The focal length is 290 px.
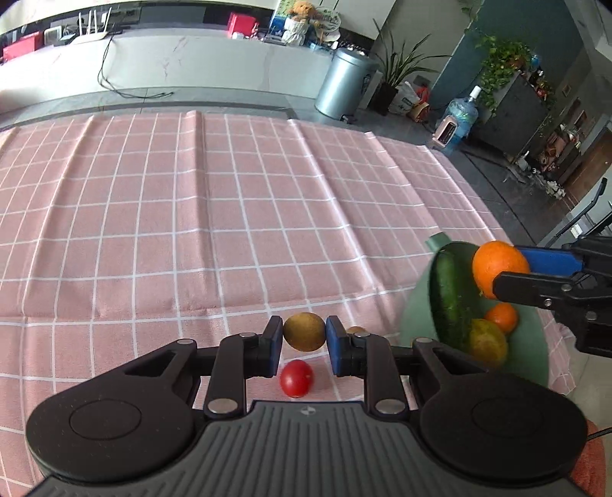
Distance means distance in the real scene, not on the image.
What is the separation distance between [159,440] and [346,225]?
1.024 feet

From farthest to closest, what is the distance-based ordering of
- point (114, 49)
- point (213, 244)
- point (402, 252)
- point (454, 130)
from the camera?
point (454, 130), point (114, 49), point (402, 252), point (213, 244)

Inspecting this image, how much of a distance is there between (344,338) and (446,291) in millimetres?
152

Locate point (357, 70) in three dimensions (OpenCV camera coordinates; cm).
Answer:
(25.9, -96.0, 124.4)

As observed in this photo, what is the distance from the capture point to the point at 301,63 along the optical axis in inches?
53.38

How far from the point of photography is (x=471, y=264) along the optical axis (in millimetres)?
286

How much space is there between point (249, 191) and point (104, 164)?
0.193 meters

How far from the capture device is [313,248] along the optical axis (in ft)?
0.994

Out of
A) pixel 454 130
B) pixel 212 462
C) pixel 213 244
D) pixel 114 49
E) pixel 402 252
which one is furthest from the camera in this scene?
pixel 454 130

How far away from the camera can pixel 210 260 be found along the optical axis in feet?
0.823

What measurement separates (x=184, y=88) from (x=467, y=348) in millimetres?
1614

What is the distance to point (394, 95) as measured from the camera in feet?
5.715

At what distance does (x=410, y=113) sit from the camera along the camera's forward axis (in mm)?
1981

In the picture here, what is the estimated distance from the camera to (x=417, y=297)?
22.4cm

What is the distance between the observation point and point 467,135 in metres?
2.249

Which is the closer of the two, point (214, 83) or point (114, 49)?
point (114, 49)

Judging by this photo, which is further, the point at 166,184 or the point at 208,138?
the point at 208,138

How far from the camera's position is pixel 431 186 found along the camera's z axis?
497 millimetres

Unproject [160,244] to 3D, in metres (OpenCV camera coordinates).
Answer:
(-0.138, -0.011, 0.244)

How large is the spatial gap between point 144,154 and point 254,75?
1.350 meters

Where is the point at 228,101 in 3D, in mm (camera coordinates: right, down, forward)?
(-398, -784, 1263)

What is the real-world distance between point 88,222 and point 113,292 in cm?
9.0

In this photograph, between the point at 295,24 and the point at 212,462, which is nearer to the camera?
the point at 212,462
